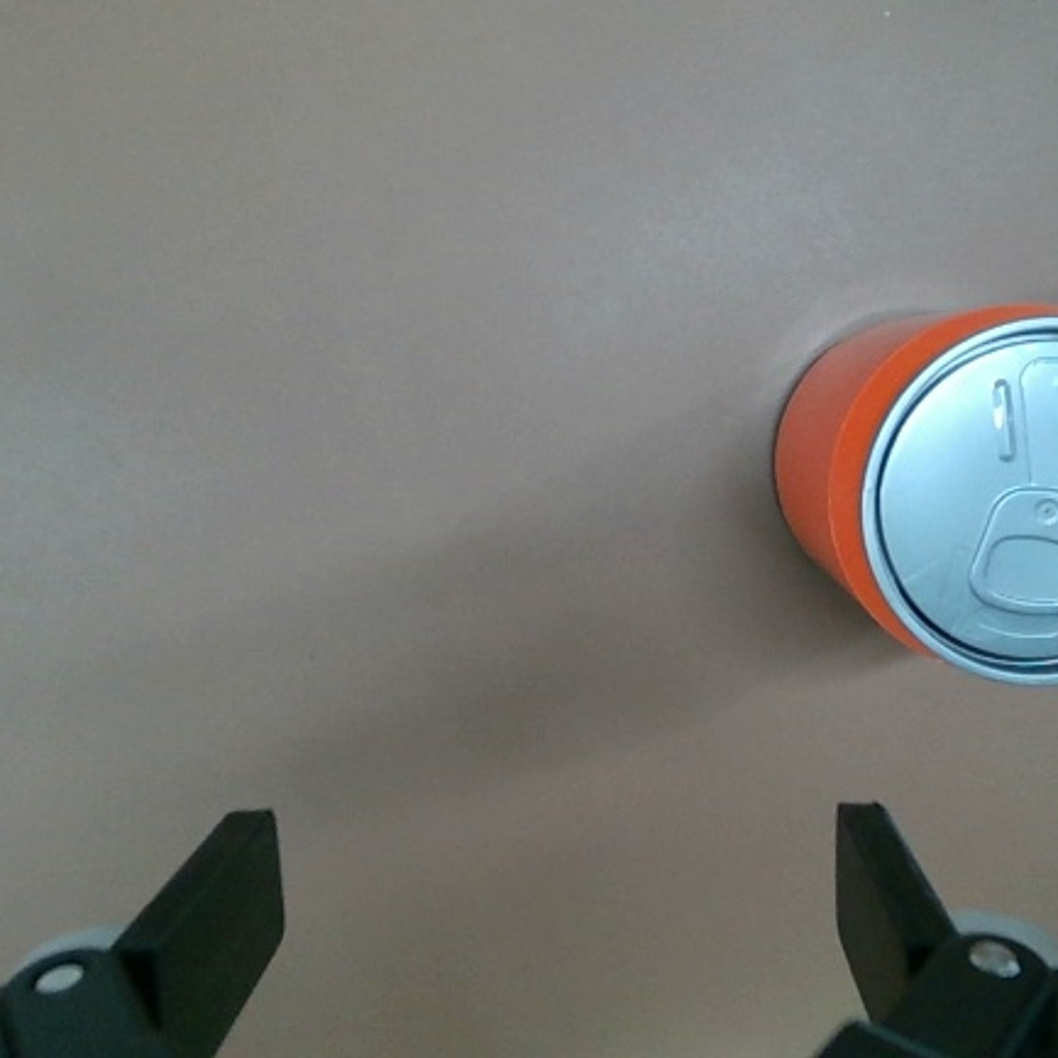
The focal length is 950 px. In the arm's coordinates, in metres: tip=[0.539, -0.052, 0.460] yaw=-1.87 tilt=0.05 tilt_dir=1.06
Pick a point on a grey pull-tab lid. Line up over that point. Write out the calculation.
Grey pull-tab lid: pixel (1047, 472)
Going straight down, the gripper lands at: (630, 490)
Gap right in the picture: about 0.190 m
Gap up in the picture: about 0.030 m
Picture right, in the arm's axes = (cos(yaw), sin(yaw)) = (cos(-1.87), sin(-1.87)) = (-0.295, -0.956)
Picture up, in the arm's axes = (-sin(yaw), cos(yaw)) = (0.956, -0.295)
Move = gap right * picture right + gap up * picture up = 0.190 * (-0.295, -0.956) + 0.030 * (0.956, -0.295) = (-0.027, -0.190) m
Goal = tip + move = (0.539, -0.052) + (-0.027, -0.190) = (0.512, -0.242) m
Length of the move = sqrt((-0.027)^2 + (-0.190)^2) = 0.192 m
Lined up already (within 0.02 m)? 0.192 >= 0.02, so no
